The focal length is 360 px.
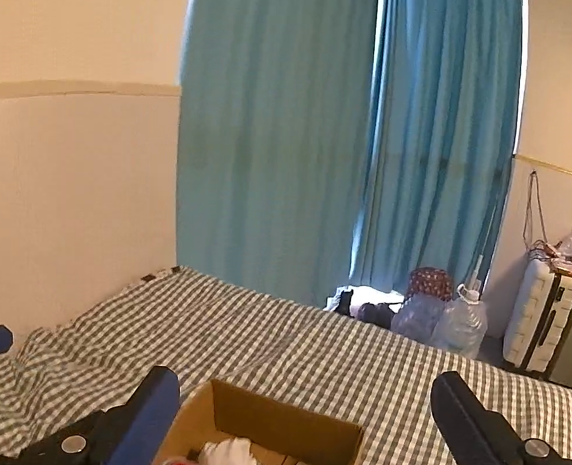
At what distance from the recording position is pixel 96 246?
0.714m

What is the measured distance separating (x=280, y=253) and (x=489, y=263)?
134.0 centimetres

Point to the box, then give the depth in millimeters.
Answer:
(269, 416), 421 millimeters

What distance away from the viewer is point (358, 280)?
2440 millimetres

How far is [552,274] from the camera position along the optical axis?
138.2 centimetres

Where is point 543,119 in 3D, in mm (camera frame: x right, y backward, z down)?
(1490, -1628, -719)

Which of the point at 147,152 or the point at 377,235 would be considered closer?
the point at 147,152

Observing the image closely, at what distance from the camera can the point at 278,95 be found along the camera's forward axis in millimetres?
1287

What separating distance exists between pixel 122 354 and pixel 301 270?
1.227m

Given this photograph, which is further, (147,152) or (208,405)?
(147,152)

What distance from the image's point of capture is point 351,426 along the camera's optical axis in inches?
14.94

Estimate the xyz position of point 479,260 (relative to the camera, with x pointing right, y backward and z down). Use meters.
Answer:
(1.221, -2.019, 0.154)

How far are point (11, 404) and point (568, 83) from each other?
266.4cm

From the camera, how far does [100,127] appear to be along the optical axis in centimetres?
66.8

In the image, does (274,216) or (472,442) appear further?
(274,216)

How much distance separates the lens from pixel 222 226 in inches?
46.83

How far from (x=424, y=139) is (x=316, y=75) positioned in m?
0.965

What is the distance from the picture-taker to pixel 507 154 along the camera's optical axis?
183.8cm
